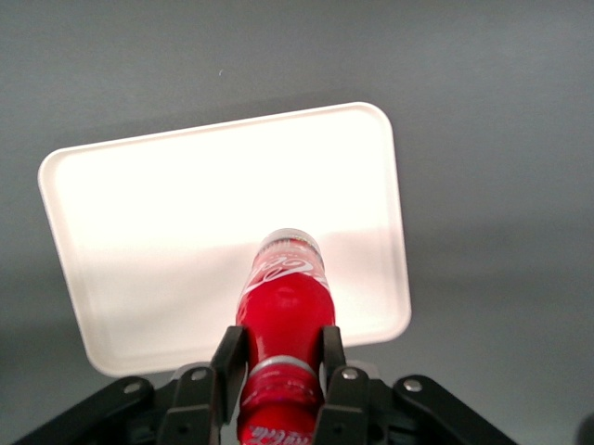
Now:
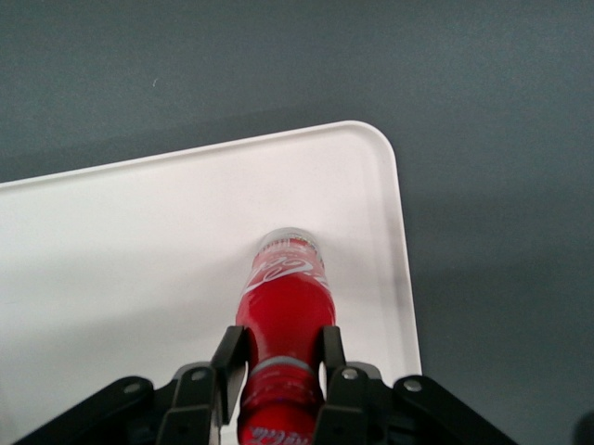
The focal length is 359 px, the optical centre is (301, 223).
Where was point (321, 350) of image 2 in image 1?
on the gripper
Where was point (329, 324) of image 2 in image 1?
on the gripper
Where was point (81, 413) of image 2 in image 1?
on the gripper
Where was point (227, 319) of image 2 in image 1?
[260, 244]
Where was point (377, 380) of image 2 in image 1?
on the gripper
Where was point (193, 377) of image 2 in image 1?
on the gripper
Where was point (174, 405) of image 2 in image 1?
on the gripper
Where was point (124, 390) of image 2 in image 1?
on the gripper
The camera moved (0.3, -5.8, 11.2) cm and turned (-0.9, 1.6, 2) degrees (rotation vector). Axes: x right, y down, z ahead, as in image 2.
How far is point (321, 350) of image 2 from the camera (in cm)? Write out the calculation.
Match in image 1: it moves with the camera, so can't triangulate
Depth by eye ≈ 13.1 cm
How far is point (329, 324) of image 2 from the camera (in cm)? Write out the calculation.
Match in image 1: it moves with the camera, so can't triangulate
Depth by eye ≈ 14.6 cm
